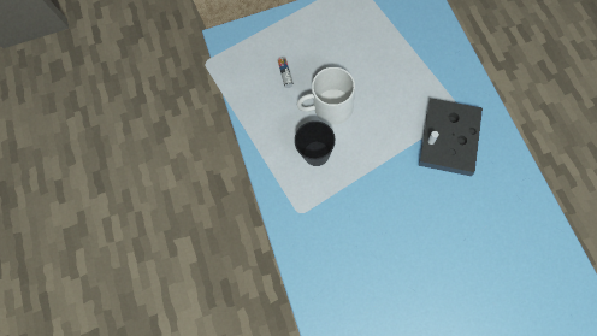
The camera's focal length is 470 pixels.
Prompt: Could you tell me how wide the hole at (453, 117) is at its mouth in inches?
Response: 0.9 inches

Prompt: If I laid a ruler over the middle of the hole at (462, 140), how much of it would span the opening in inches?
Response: 0.8 inches

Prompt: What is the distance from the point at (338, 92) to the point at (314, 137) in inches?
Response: 5.0 inches

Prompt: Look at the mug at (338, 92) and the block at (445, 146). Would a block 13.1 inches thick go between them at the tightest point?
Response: no

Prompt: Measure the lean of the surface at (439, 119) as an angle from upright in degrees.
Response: 90°

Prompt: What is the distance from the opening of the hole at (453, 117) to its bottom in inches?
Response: 0.9 inches

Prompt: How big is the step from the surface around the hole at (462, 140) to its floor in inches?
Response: 0.6 inches

